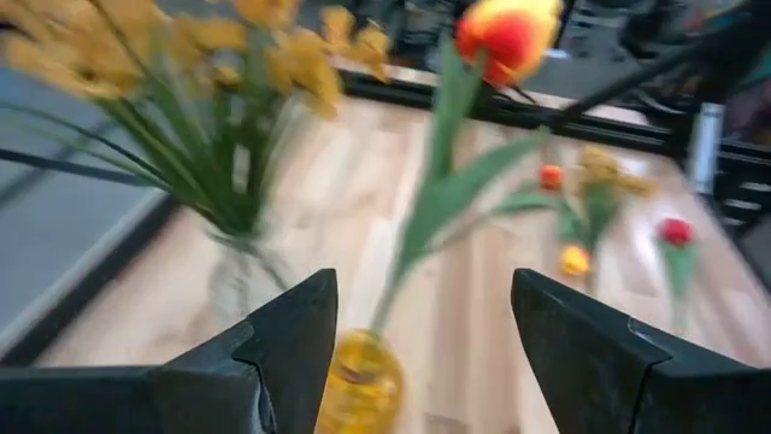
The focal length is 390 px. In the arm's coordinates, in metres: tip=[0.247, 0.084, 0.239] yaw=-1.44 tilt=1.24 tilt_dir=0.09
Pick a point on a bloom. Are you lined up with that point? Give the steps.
Bloom: at (507, 28)
Where the gripper would land if lowered vertically: below the image
Offset right in the image ≈ 0.031 m
Offset up in the image ≈ 0.088 m
Image right, in the arm's axes = (cos(yaw), sin(yaw)) = (cos(-1.44), sin(-1.44)) = (0.130, -0.991)
Image up, in the arm's axes = (-sin(yaw), cos(yaw)) = (0.991, 0.130)
Move = offset right × image right + offset up × image up = 0.031 × (0.130, -0.991) + 0.088 × (0.991, 0.130) = (0.091, -0.019) m
New position = tip + move = (0.247, 0.084) + (0.091, -0.019) = (0.338, 0.065) m
Length of the move = √(0.091² + (-0.019)²) = 0.093 m
Lined up (within 0.02 m)? 0.093 ≥ 0.02, so no
